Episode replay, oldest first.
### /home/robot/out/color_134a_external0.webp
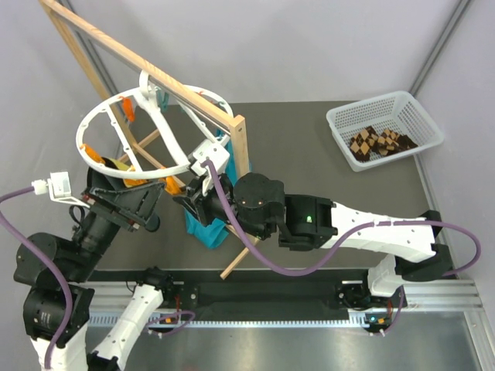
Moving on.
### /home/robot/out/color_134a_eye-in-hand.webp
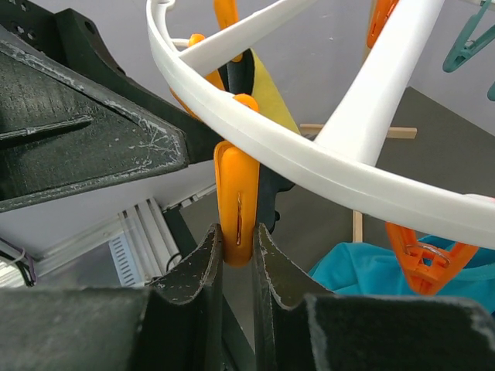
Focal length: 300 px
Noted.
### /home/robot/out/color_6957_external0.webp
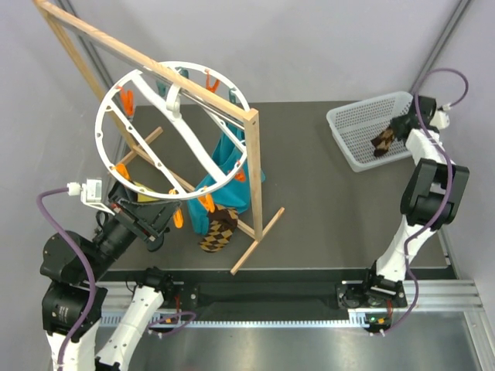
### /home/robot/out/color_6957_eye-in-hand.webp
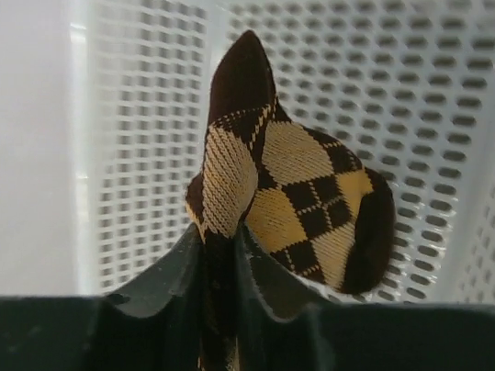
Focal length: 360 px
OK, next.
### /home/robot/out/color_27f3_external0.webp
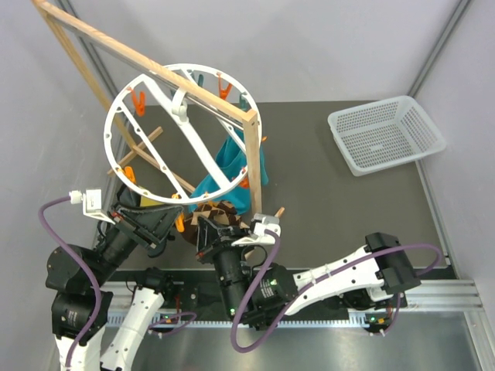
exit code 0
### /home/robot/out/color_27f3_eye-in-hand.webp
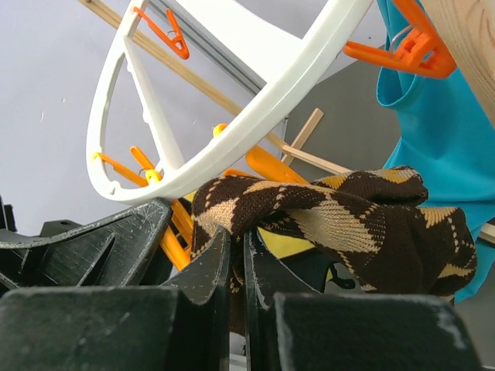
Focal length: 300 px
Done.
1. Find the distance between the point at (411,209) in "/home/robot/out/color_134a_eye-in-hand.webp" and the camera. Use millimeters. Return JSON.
{"result_mm": 91}
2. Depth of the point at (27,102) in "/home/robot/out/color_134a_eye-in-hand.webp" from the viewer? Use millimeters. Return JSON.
{"result_mm": 104}
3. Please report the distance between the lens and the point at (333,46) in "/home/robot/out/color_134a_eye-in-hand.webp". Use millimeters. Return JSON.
{"result_mm": 686}
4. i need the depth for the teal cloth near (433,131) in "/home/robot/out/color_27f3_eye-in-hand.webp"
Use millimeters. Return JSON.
{"result_mm": 372}
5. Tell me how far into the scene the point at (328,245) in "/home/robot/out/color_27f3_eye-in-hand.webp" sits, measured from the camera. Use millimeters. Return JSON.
{"result_mm": 138}
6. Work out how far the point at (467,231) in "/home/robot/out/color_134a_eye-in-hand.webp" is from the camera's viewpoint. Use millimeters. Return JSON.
{"result_mm": 92}
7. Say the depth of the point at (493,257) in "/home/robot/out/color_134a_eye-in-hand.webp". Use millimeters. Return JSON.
{"result_mm": 311}
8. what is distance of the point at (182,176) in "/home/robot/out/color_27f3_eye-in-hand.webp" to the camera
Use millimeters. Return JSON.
{"result_mm": 162}
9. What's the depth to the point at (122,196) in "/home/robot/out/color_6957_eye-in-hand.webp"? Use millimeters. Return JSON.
{"result_mm": 268}
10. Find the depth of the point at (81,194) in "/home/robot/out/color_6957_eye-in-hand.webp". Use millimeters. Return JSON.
{"result_mm": 249}
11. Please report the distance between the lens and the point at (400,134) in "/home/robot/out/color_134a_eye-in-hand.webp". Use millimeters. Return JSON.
{"result_mm": 718}
